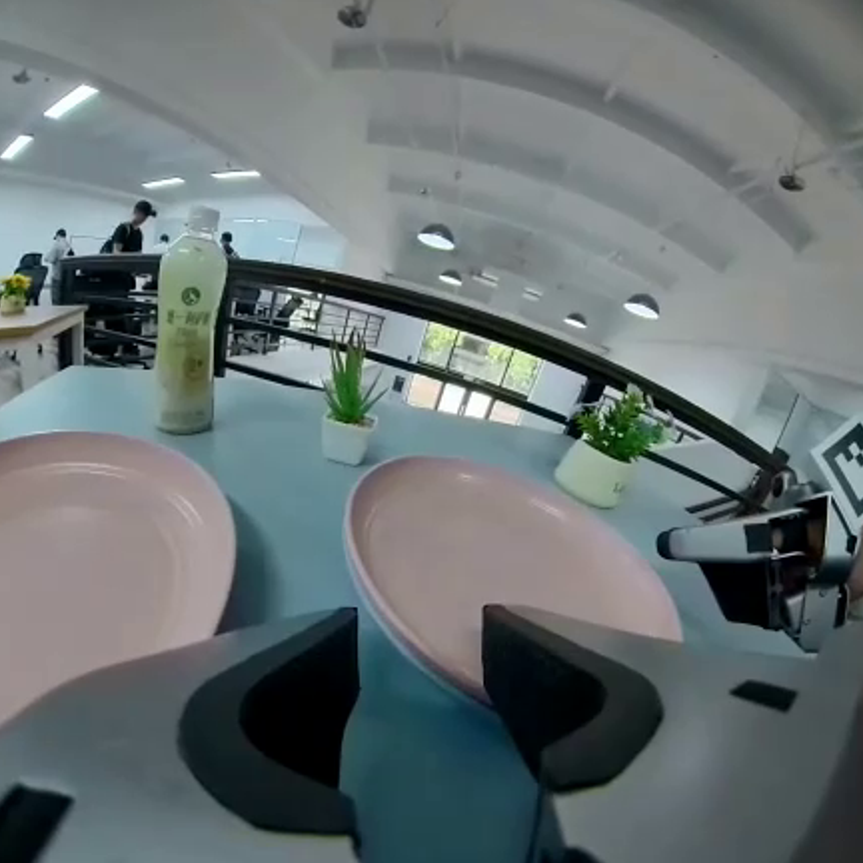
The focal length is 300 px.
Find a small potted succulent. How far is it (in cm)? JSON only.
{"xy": [350, 422], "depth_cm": 29.8}
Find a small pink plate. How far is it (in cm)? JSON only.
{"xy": [442, 540], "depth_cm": 22.6}
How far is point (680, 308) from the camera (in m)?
4.06
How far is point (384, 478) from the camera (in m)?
0.24
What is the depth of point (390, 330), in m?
6.40
